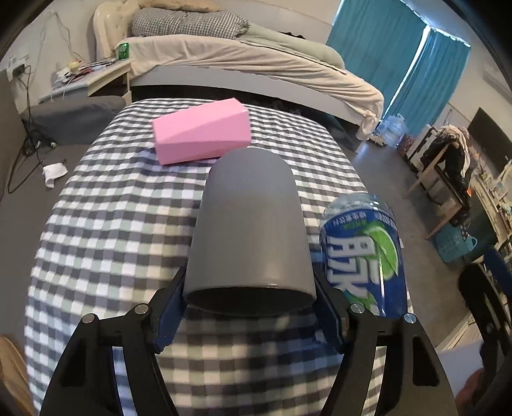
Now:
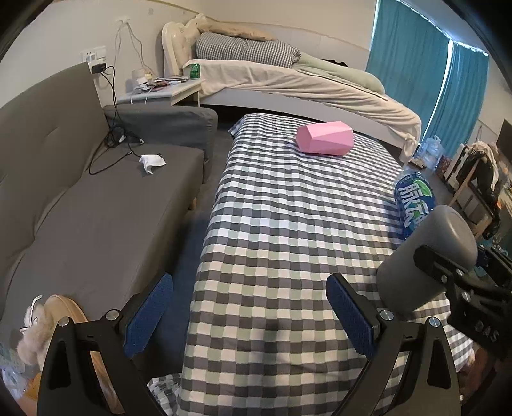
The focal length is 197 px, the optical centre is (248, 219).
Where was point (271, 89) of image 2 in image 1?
[208, 63]
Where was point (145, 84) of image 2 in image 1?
[65, 75]
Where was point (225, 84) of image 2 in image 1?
[158, 61]
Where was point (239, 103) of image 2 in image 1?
[172, 81]
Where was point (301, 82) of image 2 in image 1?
[243, 53]
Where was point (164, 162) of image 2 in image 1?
[65, 171]
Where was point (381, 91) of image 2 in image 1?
[340, 65]
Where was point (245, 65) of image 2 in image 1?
[181, 39]
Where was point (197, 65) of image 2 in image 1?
[126, 44]
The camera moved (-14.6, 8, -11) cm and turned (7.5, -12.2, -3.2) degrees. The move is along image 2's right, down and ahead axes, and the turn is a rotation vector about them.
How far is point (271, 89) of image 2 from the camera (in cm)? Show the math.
In image 1: (208, 63)
Lens distortion: too large to triangulate
Depth by eye ≈ 114.8 cm
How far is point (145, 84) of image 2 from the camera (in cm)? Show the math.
In image 1: (65, 75)
Lens distortion: too large to triangulate
Depth by eye ≈ 75.9 cm
